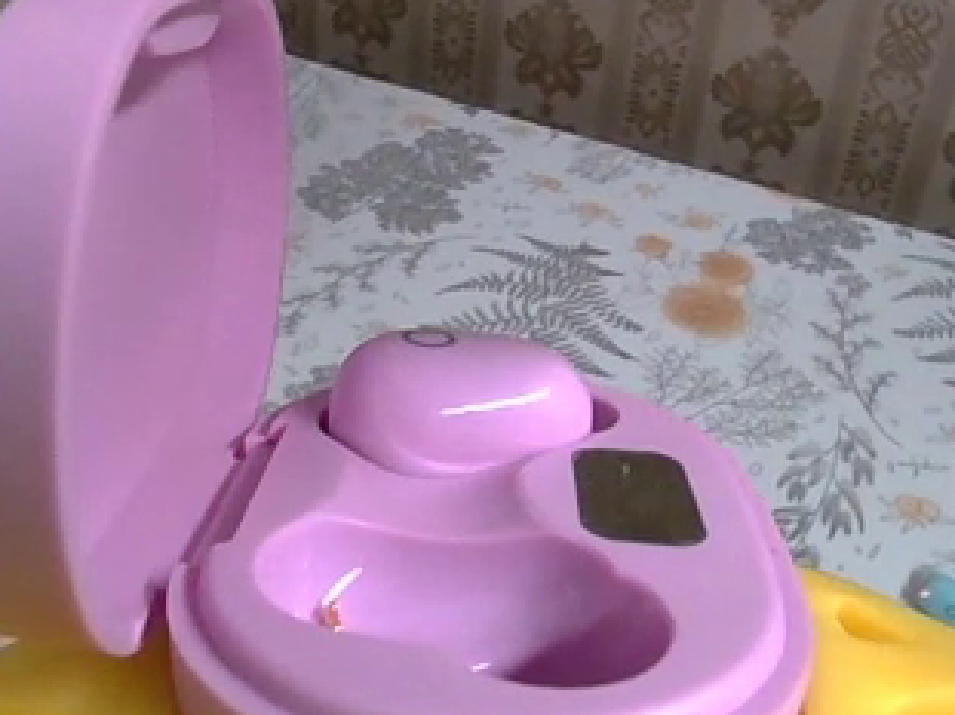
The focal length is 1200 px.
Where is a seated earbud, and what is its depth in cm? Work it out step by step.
Position in the image: (452, 397)
Edge pixels: (326, 406), (589, 393)
Apparent size = √((589 − 326)² + (406 − 393)²) = 263 px
Real size ≈ 2.1 cm
Distance = focal length × real size / apparent size = 1200 × 2.1 / 263 = 9.6 cm
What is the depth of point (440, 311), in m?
0.57
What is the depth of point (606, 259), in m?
0.61
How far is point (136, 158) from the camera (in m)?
0.09
